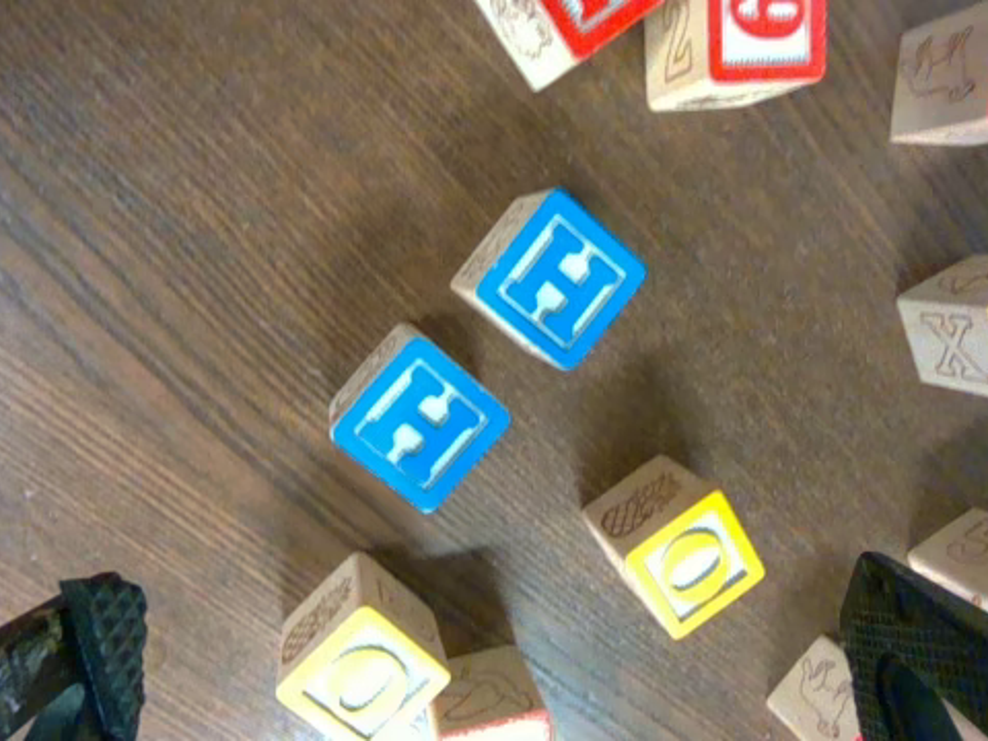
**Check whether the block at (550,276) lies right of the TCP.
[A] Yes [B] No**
A

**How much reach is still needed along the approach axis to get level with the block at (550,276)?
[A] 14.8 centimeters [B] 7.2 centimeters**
B

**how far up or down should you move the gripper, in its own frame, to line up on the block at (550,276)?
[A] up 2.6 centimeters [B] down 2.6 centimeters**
A

